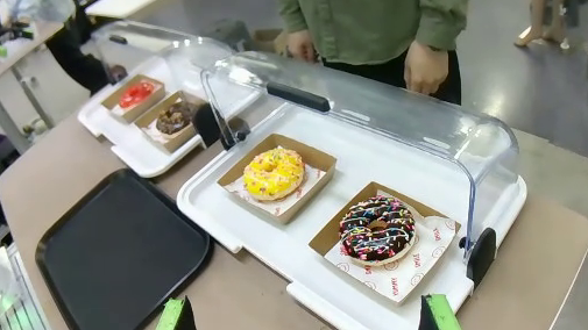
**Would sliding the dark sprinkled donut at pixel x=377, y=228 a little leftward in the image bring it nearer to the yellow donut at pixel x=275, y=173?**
yes

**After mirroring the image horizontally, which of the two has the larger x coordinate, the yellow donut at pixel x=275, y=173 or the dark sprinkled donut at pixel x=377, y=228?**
the yellow donut

